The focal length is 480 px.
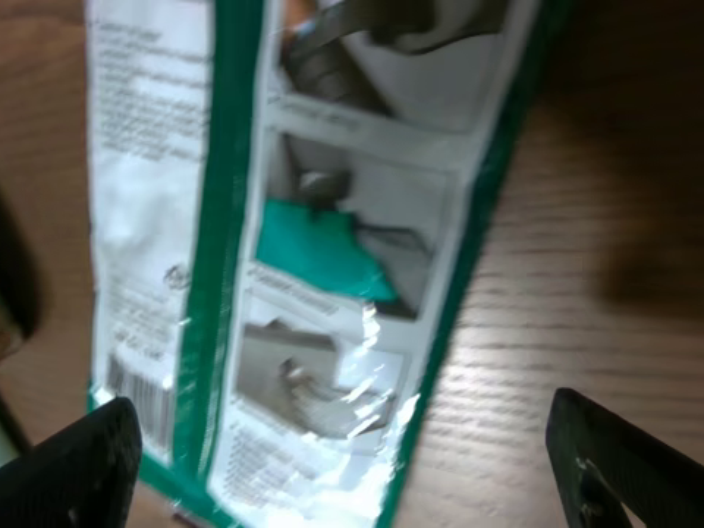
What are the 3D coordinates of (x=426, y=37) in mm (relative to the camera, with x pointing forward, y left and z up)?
(108, -17, 51)

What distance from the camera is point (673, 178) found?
10.4 cm

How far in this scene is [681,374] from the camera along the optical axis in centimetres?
11.5

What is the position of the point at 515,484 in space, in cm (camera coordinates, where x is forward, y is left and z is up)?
(14.2, -4.8, -6.5)

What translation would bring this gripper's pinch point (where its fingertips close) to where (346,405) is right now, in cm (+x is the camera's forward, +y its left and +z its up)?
(4.9, -0.2, -0.8)

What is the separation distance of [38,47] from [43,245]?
0.263 feet

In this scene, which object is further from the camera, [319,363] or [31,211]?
[31,211]

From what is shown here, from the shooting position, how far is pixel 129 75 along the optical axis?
0.150 meters

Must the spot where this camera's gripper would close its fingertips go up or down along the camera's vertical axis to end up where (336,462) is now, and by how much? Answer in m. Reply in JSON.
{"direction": "down", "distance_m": 0.029}

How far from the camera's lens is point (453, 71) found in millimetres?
109

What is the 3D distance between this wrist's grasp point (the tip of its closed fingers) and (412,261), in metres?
0.051

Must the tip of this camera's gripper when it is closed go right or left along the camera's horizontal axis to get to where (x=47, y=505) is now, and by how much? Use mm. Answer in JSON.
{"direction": "left", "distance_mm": 40}

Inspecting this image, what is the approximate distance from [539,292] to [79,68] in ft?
0.542

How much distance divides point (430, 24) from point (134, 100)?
0.329 feet

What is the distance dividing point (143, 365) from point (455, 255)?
124 mm

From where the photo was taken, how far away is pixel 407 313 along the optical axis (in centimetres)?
13.1

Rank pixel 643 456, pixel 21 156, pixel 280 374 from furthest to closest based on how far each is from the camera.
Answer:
pixel 21 156, pixel 280 374, pixel 643 456

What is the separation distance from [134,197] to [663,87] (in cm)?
15.6

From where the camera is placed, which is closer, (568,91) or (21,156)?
(568,91)

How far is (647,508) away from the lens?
0.065 meters

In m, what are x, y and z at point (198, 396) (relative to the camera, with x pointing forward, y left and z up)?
(0.166, 0.054, -0.047)

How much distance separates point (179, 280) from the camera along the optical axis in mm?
159

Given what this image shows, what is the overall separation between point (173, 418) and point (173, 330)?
0.036 metres

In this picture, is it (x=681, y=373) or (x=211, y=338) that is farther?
(x=211, y=338)

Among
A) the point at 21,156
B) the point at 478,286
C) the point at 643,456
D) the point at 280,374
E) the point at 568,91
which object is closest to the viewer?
the point at 643,456

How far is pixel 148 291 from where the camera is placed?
16.8cm

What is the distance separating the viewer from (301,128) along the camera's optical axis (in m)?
0.127
